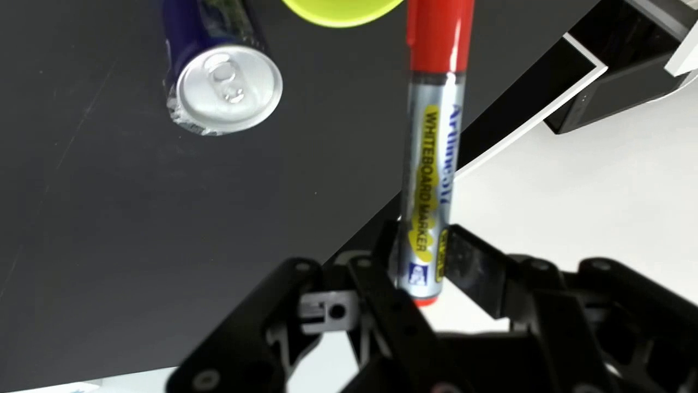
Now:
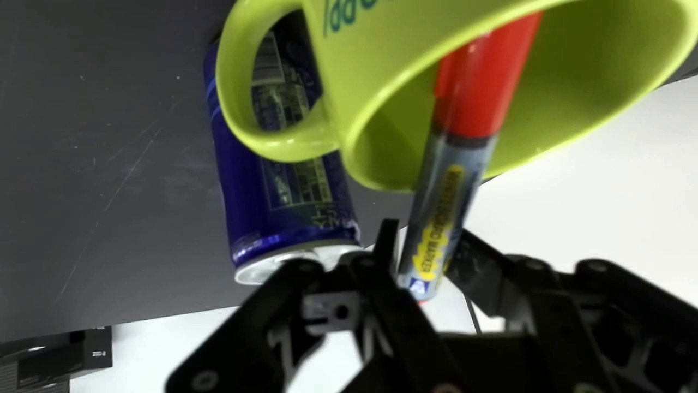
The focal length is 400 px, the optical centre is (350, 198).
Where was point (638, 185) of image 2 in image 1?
[569, 217]
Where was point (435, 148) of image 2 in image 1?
moved
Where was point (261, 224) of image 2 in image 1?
[198, 44]
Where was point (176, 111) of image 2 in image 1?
[133, 41]
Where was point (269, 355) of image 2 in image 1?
on the gripper
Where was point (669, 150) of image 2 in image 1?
[587, 185]
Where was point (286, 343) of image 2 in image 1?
on the gripper
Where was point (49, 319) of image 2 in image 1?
out of view
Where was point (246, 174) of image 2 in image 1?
[187, 22]
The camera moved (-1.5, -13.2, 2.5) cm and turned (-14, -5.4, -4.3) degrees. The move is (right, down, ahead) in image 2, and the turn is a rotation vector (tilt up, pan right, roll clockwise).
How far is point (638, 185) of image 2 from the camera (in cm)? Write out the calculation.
In image 1: (569, 217)
Lens distortion: small
With the camera's turn undone = (569, 217) rotated by (14, 5.4, 4.3) degrees = (626, 136)
Parallax in y = 136 - 185 = -49 px
Pixels from centre = 136 - 198 = -62 px
Depth = (focal length × move down - pixels from centre × move ahead) / parallax = (400 × (-13.2) - (-62) × 2.5) / (-49) = (-5280 - (-155)) / (-49) = -5125 / (-49) = 104.6 cm
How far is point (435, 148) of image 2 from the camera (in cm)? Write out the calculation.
In image 1: it moved, so can't triangulate
Depth by eye ≈ 11.4 cm
